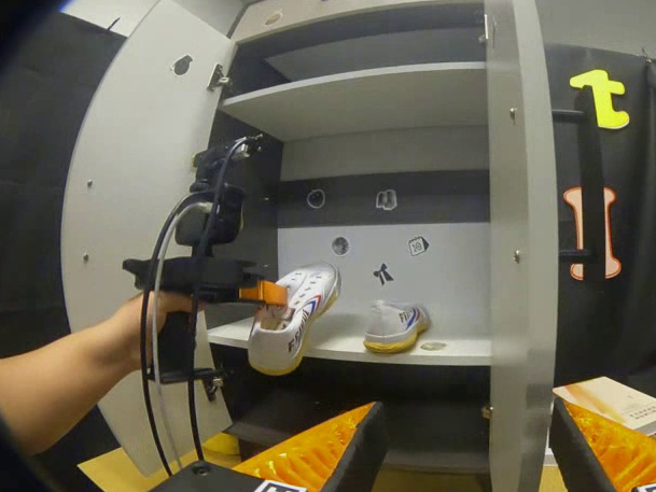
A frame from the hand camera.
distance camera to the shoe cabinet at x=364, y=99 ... 568 mm
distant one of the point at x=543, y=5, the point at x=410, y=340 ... The point at x=543, y=5
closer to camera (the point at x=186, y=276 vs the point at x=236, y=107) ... The point at x=186, y=276
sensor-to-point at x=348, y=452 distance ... 106 mm
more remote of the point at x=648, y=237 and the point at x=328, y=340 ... The point at x=648, y=237
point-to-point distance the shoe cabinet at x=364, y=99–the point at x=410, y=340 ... 461 mm
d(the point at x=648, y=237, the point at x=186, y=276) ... 1138 mm
